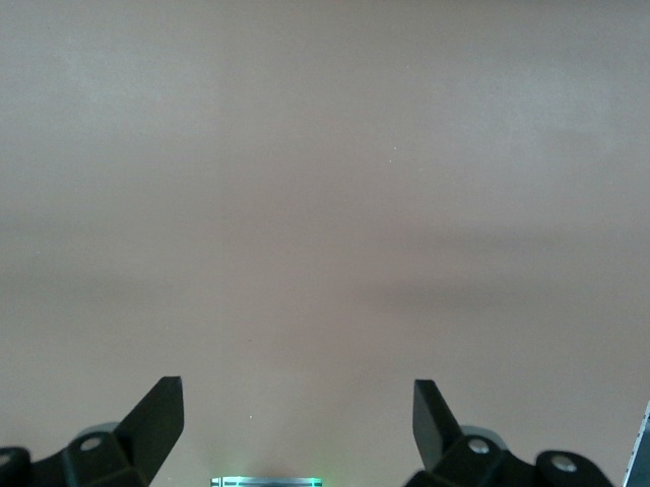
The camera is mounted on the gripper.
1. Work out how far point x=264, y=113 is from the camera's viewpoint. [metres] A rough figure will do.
0.54 metres
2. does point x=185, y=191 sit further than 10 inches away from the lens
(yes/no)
yes
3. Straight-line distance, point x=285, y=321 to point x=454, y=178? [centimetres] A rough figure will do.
34 centimetres
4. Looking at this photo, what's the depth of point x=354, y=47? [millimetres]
523 millimetres
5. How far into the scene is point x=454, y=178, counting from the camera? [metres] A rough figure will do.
0.58 metres
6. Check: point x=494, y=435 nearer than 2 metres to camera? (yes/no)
yes
